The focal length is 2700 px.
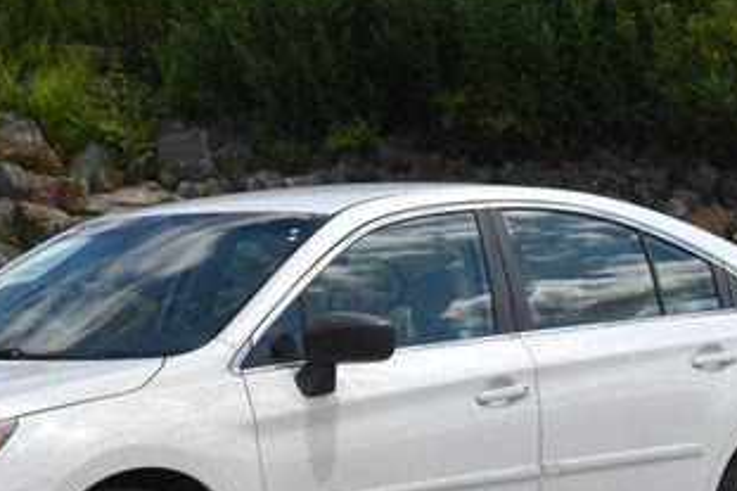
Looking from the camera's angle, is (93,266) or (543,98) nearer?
(93,266)

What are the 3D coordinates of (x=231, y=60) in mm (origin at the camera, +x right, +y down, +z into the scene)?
(-1185, -1594, 23353)

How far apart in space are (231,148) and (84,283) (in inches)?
543

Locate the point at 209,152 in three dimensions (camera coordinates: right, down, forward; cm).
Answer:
(-133, -78, 2270)

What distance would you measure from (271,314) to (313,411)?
0.36 meters

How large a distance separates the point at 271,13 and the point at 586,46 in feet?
9.20

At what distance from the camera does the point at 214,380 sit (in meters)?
8.36

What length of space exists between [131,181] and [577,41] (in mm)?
3884

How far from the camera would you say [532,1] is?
2288cm

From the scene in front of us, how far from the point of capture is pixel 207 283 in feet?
29.0

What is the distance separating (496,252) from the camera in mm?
9387

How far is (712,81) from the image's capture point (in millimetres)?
22177

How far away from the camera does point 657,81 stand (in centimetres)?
2255

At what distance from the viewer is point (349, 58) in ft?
75.9

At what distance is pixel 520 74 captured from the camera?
22763mm

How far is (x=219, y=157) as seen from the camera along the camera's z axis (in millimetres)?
22730

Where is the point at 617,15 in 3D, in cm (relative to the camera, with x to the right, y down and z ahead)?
(207, -191, 2274)

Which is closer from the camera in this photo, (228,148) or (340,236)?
(340,236)

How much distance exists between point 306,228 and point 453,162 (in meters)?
14.1

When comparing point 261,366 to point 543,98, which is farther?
point 543,98

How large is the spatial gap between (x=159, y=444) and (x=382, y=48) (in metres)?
15.2
